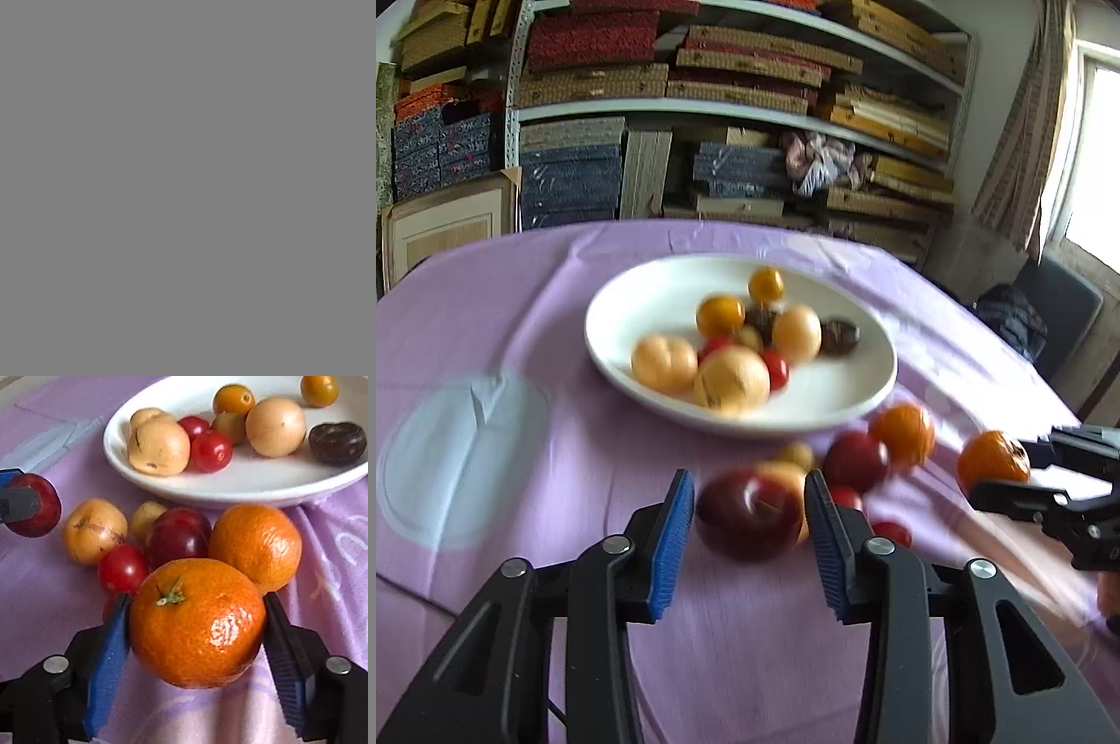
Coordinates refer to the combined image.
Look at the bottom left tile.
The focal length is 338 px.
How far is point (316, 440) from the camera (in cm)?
22.8
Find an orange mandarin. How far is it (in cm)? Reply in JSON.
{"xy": [197, 623], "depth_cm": 9.6}
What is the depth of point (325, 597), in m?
0.165
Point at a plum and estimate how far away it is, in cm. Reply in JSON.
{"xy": [47, 507], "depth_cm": 17.8}
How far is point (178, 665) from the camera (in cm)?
9.5
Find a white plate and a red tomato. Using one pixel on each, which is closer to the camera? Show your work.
White plate: at (287, 478), depth ≈ 23.4 cm
Red tomato: at (123, 569), depth ≈ 18.1 cm
Compare the depths: 18.1 < 23.4
Closer: red tomato
